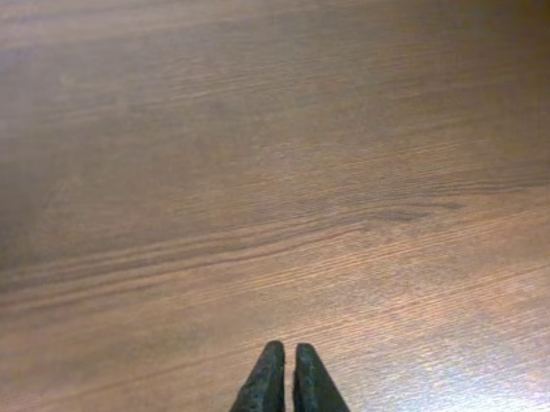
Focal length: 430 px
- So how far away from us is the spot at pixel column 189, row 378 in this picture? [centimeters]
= 32.4
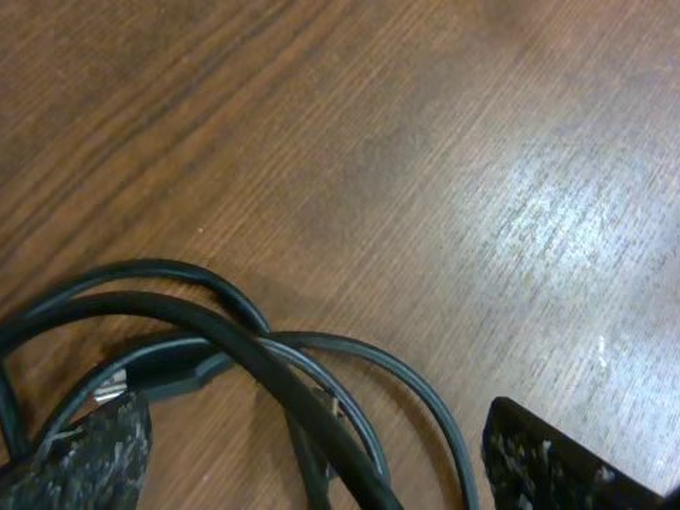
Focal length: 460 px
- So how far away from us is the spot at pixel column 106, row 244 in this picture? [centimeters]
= 15.2
